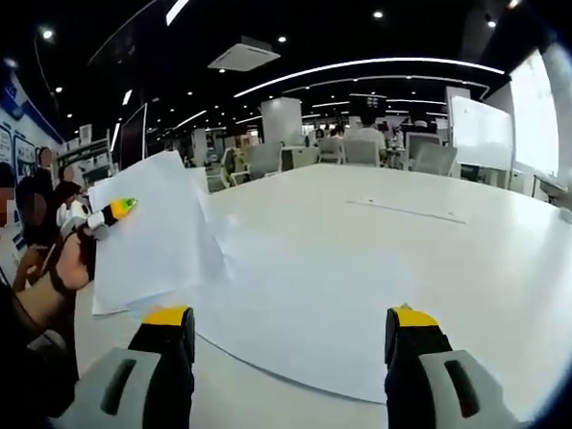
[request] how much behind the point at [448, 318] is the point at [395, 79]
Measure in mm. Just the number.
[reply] 3701
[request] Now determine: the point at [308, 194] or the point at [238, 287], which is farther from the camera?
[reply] point at [308, 194]
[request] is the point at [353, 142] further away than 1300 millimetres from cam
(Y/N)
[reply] Y
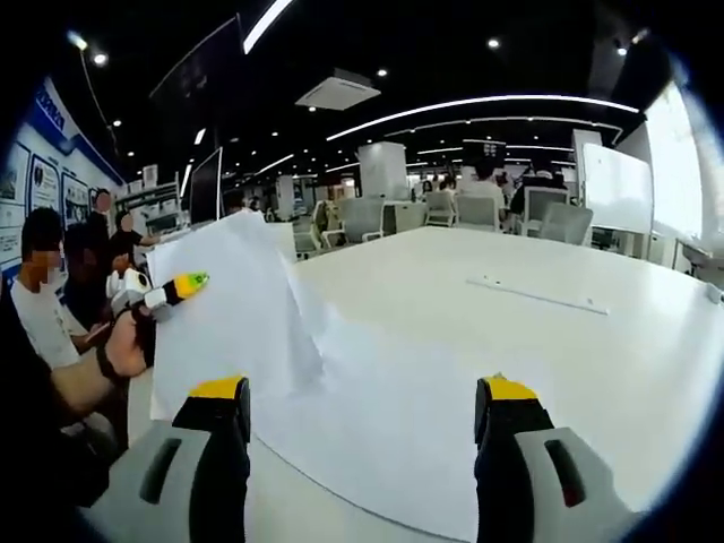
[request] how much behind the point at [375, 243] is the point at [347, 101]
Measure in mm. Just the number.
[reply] 2103
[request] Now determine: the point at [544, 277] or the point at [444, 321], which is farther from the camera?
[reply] point at [544, 277]
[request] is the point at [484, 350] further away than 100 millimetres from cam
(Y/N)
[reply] Y
